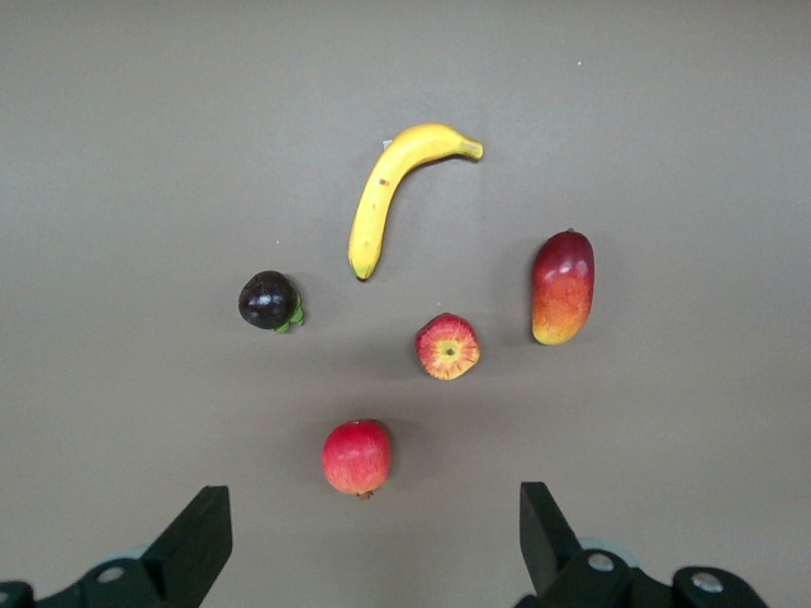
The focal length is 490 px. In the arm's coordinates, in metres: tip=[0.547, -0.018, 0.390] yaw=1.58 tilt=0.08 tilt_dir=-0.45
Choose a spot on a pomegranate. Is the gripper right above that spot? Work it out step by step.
Pomegranate: pixel (356, 456)
Going straight down, the gripper lands at: (412, 309)
Gap right in the picture ≈ -0.059 m
Gap up in the picture ≈ -0.145 m
Picture right, in the arm's axes = (cos(yaw), sin(yaw)) = (cos(1.58), sin(1.58)) = (-0.009, 1.000)
Picture up, in the arm's axes = (-sin(yaw), cos(yaw)) = (-1.000, -0.009)
Move = gap right × picture right + gap up × picture up = -0.059 × (-0.009, 1.000) + (-0.145) × (-1.000, -0.009) = (0.146, -0.058) m
Goal = tip + move = (0.547, -0.018) + (0.146, -0.058) = (0.693, -0.076) m
Distance to move = √(0.146² + (-0.058)²) = 0.157 m
Lined up (within 0.02 m)? 0.157 ≥ 0.02, so no
